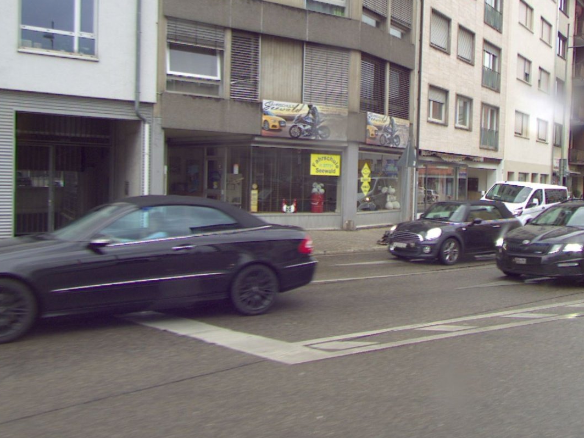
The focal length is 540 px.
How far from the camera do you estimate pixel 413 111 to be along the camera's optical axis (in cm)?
2058

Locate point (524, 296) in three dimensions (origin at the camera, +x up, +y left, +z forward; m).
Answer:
(-1.07, -3.38, 7.83)

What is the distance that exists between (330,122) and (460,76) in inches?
390

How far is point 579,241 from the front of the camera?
30.2ft

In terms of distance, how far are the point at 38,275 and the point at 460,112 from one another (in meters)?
22.9

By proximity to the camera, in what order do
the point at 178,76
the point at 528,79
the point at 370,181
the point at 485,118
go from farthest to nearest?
1. the point at 528,79
2. the point at 485,118
3. the point at 370,181
4. the point at 178,76

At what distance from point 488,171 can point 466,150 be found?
4.49m

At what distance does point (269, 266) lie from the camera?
22.0 feet

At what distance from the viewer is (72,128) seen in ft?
54.1

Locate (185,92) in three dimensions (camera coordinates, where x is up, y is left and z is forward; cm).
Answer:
(331, 288, 1458)

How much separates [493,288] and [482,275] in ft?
4.69

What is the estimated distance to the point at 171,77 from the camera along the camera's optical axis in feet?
48.6

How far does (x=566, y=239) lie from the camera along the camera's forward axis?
30.5 feet

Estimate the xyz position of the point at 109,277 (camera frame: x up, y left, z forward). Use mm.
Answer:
(-587, 1907, 5754)

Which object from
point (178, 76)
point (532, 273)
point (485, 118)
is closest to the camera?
point (532, 273)

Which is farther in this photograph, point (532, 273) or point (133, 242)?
point (532, 273)

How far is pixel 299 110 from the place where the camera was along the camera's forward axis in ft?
53.3

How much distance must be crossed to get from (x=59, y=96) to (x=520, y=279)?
437 inches

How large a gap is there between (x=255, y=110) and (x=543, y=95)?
82.4 feet

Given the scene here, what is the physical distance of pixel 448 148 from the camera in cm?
2324

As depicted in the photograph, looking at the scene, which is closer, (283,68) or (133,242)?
(133,242)

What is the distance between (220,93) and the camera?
1521 cm

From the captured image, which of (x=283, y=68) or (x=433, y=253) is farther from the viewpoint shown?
(x=283, y=68)
